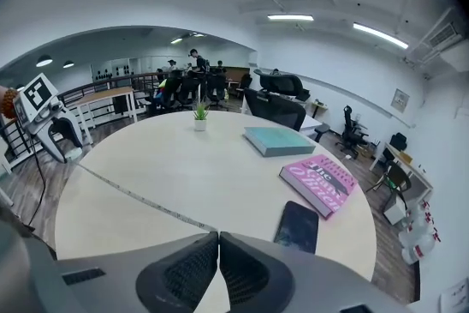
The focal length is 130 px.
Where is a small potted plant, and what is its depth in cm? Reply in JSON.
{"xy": [200, 112], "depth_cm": 47.7}
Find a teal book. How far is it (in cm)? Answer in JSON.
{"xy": [272, 141], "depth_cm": 42.0}
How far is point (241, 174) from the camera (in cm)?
32.2
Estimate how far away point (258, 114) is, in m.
0.875
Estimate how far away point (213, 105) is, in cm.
362.1
